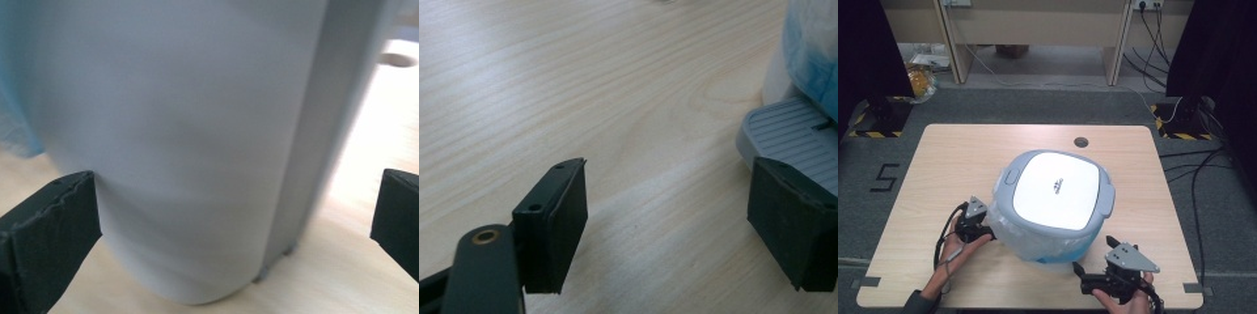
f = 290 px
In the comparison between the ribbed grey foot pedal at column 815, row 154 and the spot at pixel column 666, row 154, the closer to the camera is the ribbed grey foot pedal at column 815, row 154.
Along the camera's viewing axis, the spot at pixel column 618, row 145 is 0.15 m out.
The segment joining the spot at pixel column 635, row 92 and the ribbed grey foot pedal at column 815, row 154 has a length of 0.10 m.
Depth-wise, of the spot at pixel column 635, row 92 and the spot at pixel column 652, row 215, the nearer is the spot at pixel column 652, row 215.
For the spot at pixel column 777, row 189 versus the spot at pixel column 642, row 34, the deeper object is the spot at pixel column 642, row 34.
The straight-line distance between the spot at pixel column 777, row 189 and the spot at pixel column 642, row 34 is 0.16 m.
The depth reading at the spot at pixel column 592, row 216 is 0.13 m.
